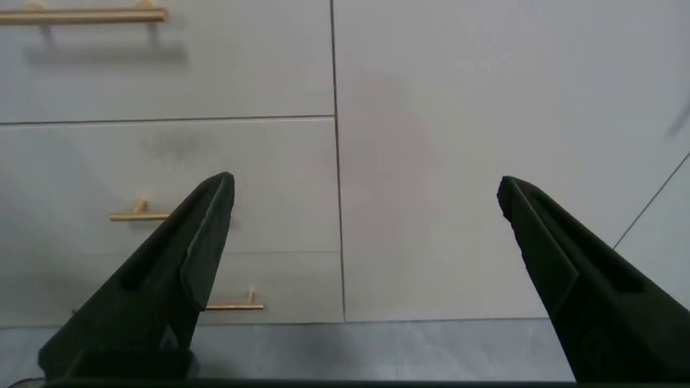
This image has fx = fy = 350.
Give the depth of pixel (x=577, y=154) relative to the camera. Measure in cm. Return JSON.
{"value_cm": 36.5}
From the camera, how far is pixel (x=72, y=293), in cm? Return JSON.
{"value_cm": 54.7}
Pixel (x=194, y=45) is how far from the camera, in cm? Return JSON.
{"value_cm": 27.5}
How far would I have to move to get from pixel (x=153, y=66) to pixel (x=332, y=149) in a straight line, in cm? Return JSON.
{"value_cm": 17.1}
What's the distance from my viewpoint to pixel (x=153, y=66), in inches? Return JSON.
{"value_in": 11.3}
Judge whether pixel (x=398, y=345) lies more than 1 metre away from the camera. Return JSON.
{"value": false}
